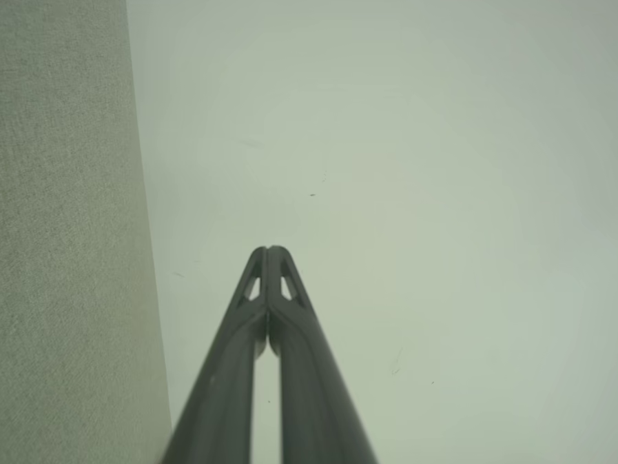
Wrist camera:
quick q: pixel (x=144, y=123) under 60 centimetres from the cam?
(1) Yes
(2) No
(1)
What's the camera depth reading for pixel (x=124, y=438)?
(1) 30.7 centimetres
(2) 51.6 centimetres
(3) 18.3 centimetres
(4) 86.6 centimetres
(1)
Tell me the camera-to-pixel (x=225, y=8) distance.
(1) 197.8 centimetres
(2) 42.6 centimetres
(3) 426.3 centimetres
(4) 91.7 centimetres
(2)
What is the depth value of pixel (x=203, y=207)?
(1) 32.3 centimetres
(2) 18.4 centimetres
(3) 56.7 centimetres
(3)
